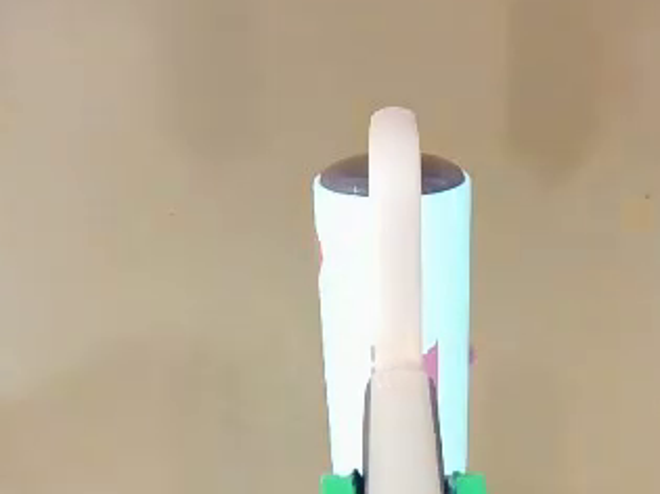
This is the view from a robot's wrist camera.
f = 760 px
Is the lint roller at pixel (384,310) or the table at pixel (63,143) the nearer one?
the lint roller
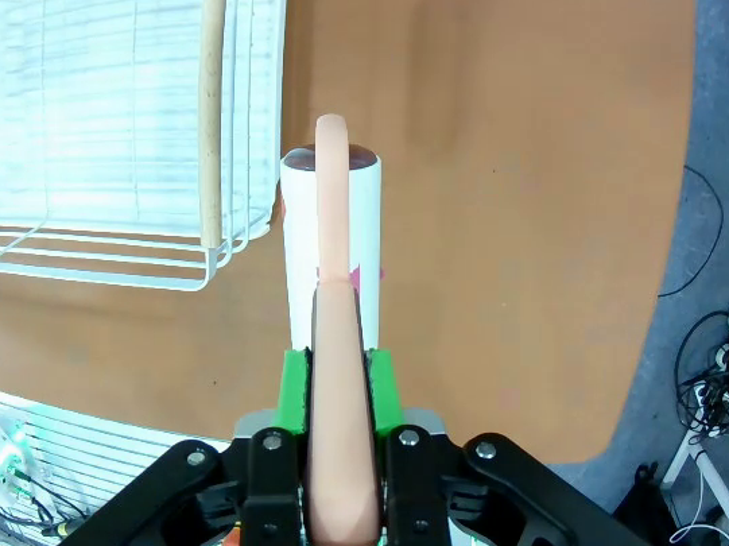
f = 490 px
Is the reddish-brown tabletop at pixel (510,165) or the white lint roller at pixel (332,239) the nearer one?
the white lint roller
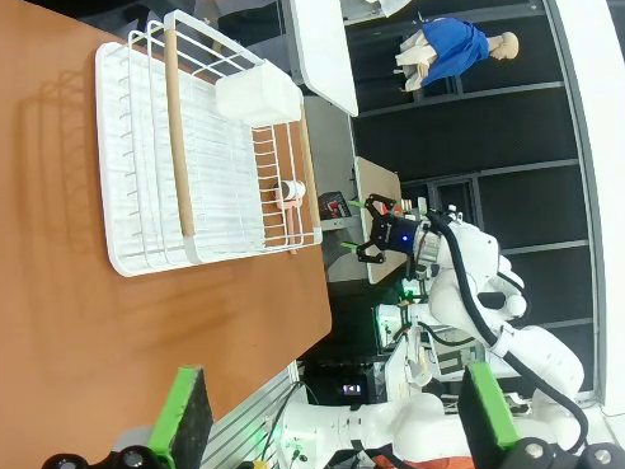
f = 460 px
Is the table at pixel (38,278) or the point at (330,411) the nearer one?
the table at pixel (38,278)
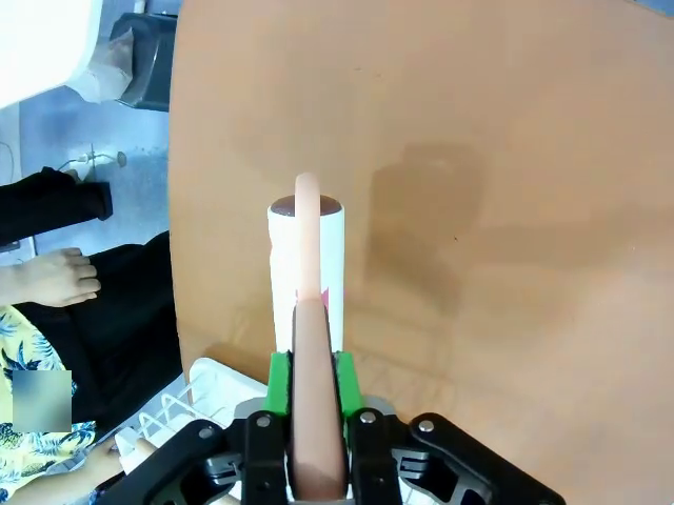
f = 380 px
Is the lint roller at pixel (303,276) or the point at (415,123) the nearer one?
the lint roller at pixel (303,276)
